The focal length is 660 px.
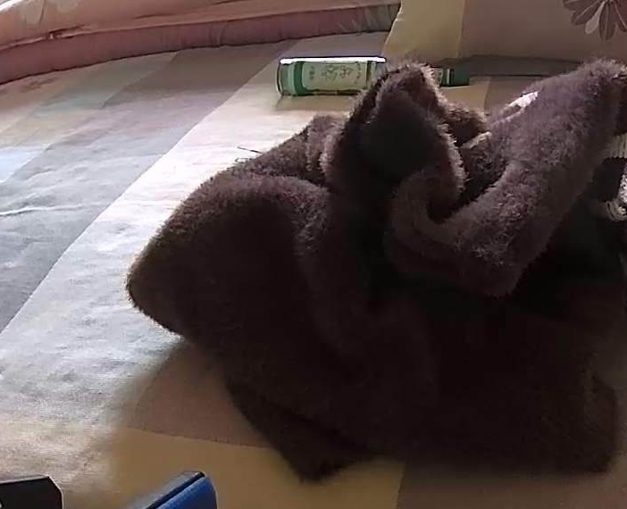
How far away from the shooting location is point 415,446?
12.77 inches

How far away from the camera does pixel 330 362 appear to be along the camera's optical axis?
346 mm

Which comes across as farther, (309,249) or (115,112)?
(115,112)

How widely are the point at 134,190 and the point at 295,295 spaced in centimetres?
38.7

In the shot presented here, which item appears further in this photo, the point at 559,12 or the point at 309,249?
the point at 559,12

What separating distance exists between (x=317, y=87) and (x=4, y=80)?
0.952 metres

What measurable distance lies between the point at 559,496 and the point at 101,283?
0.397 metres

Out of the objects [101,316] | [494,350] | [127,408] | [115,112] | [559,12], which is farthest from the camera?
[115,112]

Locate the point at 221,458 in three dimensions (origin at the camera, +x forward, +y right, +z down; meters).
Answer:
(0.356, -0.053, 0.111)

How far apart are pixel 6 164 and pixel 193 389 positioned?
0.638 meters

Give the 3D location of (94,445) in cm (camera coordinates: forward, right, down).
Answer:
(38.2, -13.7, 11.1)

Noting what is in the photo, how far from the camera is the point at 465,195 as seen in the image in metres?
0.318

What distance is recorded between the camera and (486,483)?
12.06 inches

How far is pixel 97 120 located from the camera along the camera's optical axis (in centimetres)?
95.2

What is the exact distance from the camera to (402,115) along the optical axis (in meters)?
0.320

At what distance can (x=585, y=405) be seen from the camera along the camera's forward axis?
0.963ft

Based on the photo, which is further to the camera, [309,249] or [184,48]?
[184,48]

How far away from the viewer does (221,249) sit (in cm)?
39.1

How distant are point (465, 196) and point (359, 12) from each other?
2.805 feet

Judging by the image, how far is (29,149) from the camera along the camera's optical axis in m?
0.912

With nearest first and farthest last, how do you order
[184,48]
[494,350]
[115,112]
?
[494,350] → [115,112] → [184,48]

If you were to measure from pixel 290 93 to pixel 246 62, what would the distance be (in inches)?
9.10

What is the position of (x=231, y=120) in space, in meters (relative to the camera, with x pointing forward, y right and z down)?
(0.824, -0.105, -0.166)
